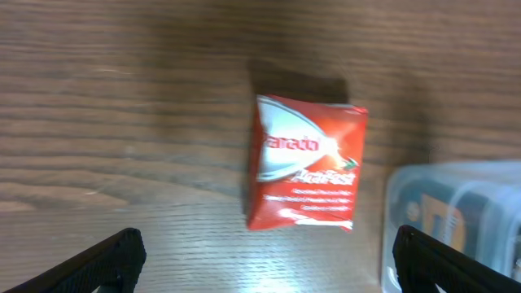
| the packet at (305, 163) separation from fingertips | 0.073 m |
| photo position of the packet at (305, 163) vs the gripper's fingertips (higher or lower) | higher |
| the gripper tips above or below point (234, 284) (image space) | above |
